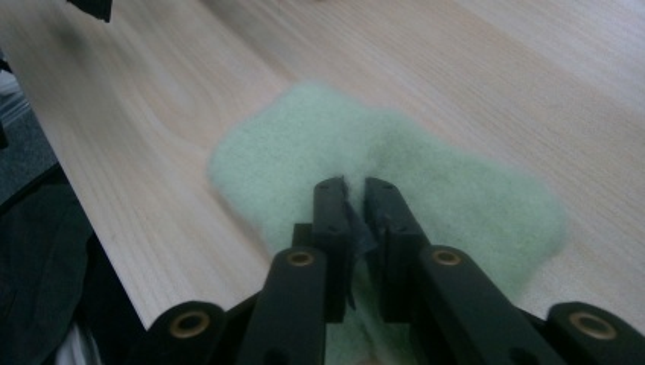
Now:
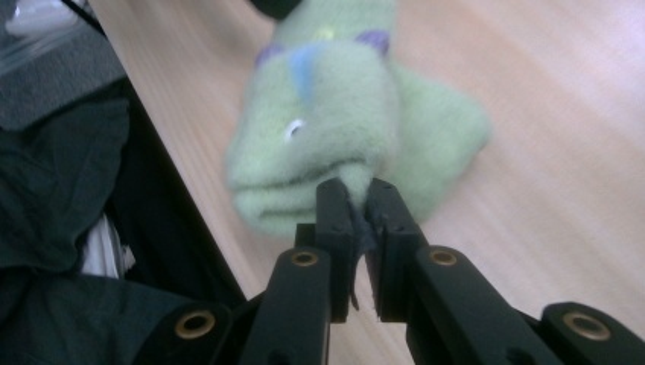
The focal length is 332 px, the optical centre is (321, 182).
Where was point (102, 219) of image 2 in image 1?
[73, 332]
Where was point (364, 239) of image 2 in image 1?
on the gripper
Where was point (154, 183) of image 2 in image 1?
hidden
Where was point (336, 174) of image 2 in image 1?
moved
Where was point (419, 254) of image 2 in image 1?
on the gripper
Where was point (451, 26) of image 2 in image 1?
[475, 55]
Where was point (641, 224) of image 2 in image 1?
out of view
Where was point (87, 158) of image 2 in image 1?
[49, 257]
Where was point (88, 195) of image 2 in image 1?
[54, 304]
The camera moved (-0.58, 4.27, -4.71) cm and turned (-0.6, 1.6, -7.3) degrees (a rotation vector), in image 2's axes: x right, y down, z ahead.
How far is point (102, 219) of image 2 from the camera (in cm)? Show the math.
In image 1: (73, 332)
Lens distortion: small
Without the rotation = (73, 332) rotated by (0.6, -1.6, 7.3) degrees = (42, 297)
Parallax in y = 297 − 219 = 78 px
Pixels from centre = 297 − 182 = 115 px
Depth = (focal length × move down − pixels from centre × move ahead) / parallax = (332 × 4.27 − 115 × (-4.71)) / 78 = (1417.64 − (-541.65)) / 78 = 1959.29 / 78 = 25.1 cm
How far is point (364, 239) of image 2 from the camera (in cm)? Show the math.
In image 1: it moves with the camera, so can't triangulate
Estimated depth ≈ 8.2 cm
